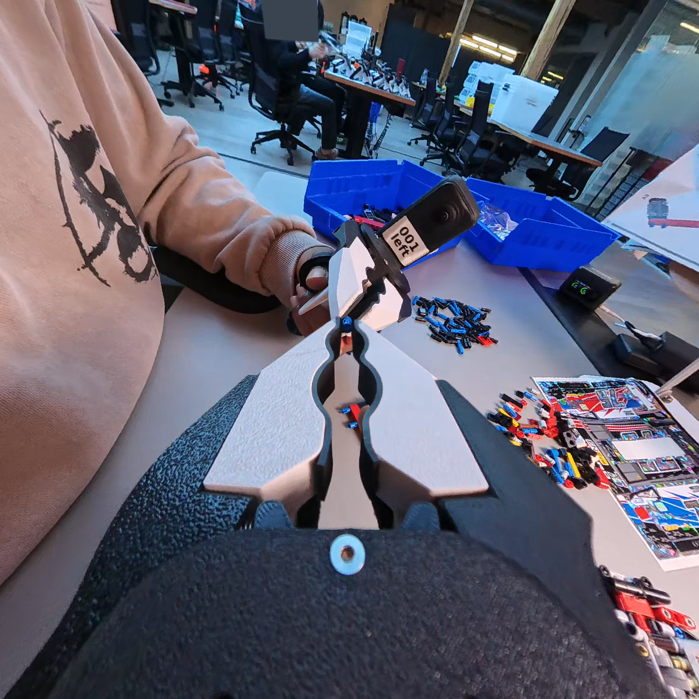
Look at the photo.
> please estimate depth for the spot at [514, 89]
3366 mm
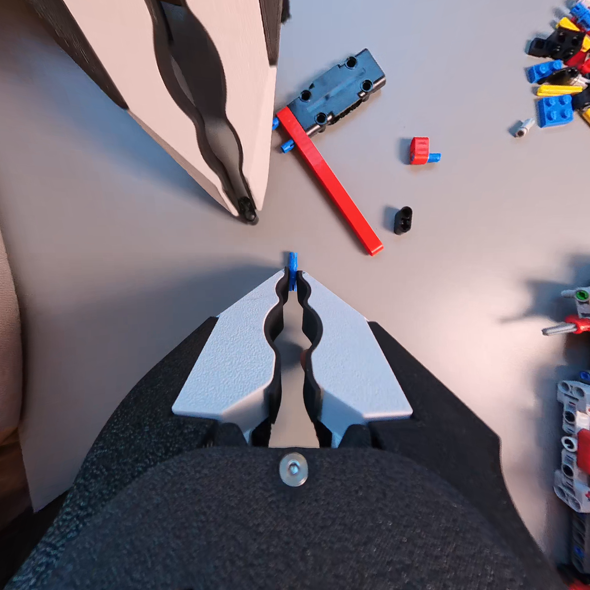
> please estimate depth for the spot at [30, 233]
158 mm
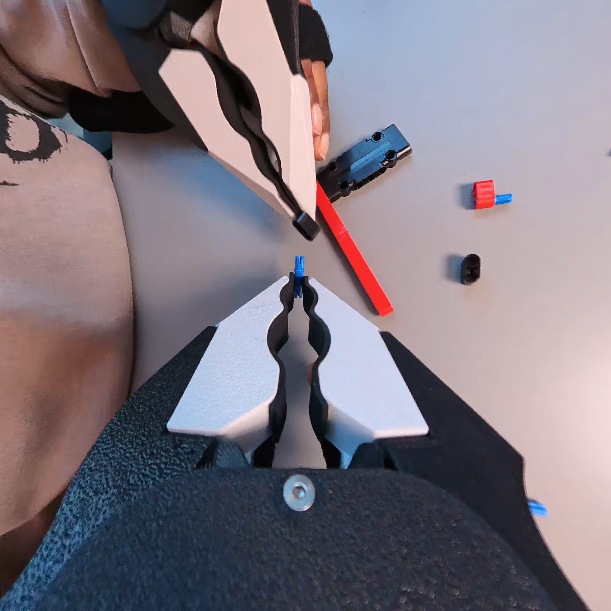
> please estimate depth for the spot at [303, 98]
122 mm
